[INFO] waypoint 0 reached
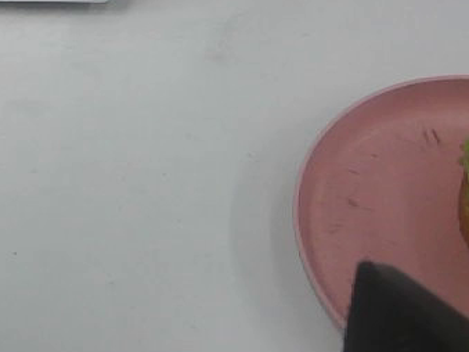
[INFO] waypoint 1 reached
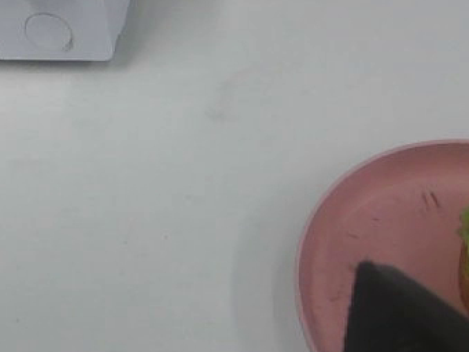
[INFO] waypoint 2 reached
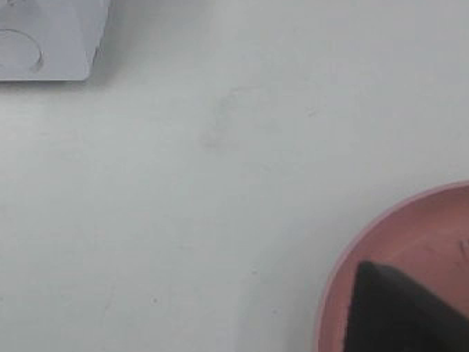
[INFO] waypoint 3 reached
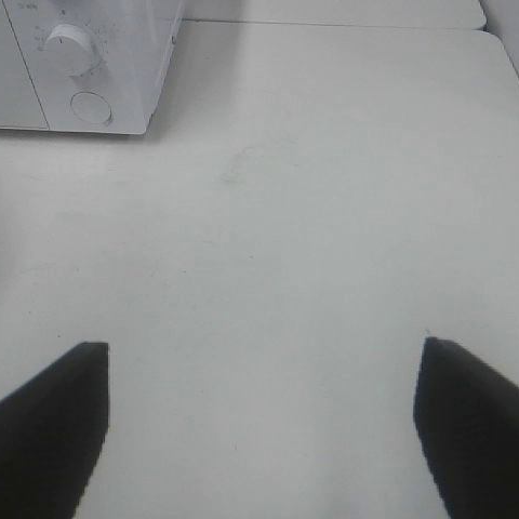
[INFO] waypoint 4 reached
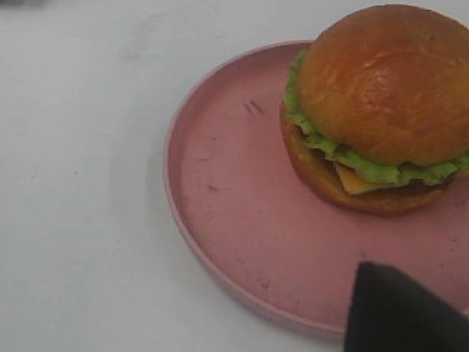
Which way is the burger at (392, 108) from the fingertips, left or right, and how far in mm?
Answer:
130 to the right
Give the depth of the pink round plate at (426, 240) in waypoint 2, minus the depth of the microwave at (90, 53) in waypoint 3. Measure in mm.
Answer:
-76
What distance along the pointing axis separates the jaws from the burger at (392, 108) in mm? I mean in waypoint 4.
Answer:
235
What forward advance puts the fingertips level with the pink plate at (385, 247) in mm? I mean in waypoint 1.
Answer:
257
